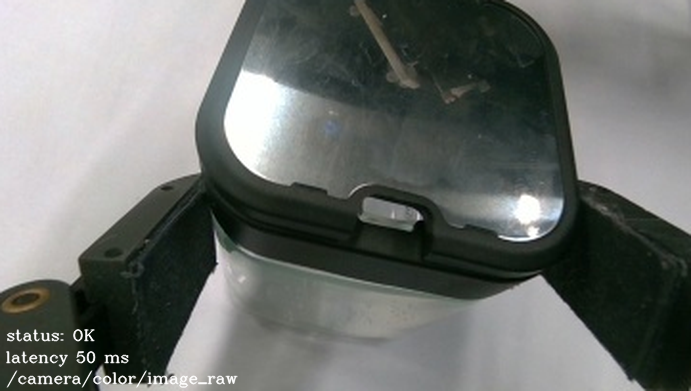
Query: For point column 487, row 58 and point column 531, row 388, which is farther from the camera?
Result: point column 531, row 388
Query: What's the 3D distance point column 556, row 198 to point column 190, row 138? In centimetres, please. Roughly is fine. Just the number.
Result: 14
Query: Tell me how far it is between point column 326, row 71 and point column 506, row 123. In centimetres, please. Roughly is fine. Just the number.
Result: 4
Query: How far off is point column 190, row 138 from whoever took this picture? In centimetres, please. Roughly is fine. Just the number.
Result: 17
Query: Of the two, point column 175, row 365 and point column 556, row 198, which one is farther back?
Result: point column 175, row 365
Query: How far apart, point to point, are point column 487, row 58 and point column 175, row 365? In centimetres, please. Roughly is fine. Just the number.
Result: 12
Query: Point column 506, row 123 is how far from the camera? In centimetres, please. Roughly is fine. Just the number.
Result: 8
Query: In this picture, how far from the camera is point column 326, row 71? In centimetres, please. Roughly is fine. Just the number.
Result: 8
